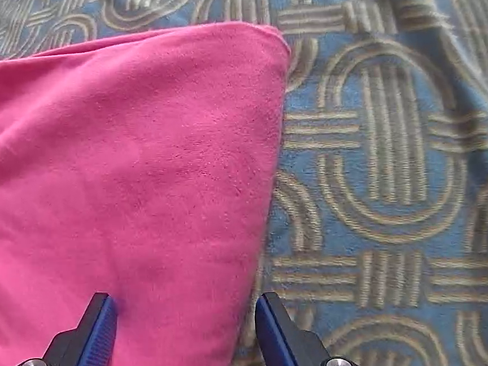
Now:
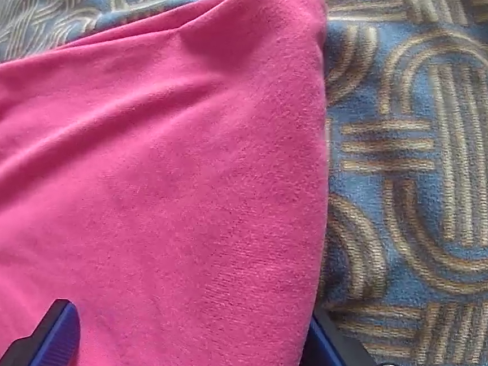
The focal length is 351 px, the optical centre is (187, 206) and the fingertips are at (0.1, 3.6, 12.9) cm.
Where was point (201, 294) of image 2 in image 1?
[156, 261]
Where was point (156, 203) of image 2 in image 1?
[120, 189]
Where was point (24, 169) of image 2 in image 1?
[9, 155]
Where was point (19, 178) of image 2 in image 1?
[4, 163]
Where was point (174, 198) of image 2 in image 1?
[137, 185]
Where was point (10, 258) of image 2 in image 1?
out of view
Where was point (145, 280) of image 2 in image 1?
[106, 251]
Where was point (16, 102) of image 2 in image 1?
[9, 97]
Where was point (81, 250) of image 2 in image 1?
[53, 226]
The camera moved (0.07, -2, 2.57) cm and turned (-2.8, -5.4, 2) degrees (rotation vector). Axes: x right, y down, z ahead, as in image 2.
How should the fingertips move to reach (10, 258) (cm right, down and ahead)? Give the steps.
Match in image 1: out of view, so can't triangulate
Estimated depth ~ 14.6 cm
Right of the camera ~ -8.2 cm
Down from the camera ~ 2.4 cm
From the fingertips = (right, down, depth) - fingertips = (-8.2, 2.4, 14.6) - (0.1, 3.6, 12.9) = (-8.3, -1.2, 1.7) cm
Between the fingers? no
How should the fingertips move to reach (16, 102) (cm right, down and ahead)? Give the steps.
Match in image 1: (9, 97)
Lens distortion: too large to triangulate
Estimated depth ~ 16.5 cm
Right of the camera ~ -9.1 cm
Down from the camera ~ -5.6 cm
From the fingertips = (right, down, depth) - fingertips = (-9.1, -5.6, 16.5) - (0.1, 3.6, 12.9) = (-9.2, -9.2, 3.6) cm
Between the fingers? no
